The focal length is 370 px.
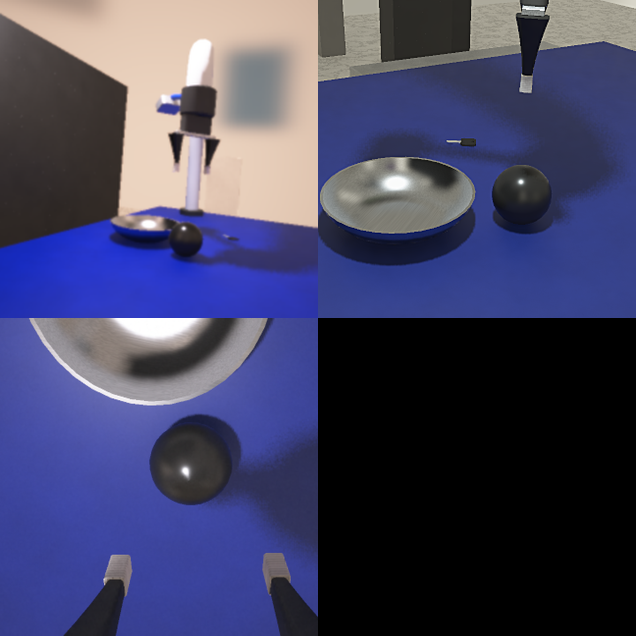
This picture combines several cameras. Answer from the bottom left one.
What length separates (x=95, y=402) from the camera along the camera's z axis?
31.7cm

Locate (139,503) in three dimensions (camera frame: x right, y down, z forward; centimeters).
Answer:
(-1.9, 2.6, 35.6)

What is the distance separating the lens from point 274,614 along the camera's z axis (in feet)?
1.318

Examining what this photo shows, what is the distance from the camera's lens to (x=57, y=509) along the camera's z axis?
1.208 ft

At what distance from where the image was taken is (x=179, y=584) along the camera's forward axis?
0.395 meters

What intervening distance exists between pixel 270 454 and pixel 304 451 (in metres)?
0.030

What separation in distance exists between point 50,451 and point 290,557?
0.255 metres

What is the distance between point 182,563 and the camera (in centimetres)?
38.2

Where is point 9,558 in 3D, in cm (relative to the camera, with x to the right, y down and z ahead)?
(-15.4, 8.5, 40.1)

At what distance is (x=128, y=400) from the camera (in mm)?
272

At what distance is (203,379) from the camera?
0.884 feet

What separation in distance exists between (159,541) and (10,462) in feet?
0.517

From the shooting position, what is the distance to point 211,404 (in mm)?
307

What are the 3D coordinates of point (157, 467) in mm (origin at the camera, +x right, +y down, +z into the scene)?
(-1, -7, 277)

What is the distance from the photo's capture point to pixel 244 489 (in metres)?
0.338
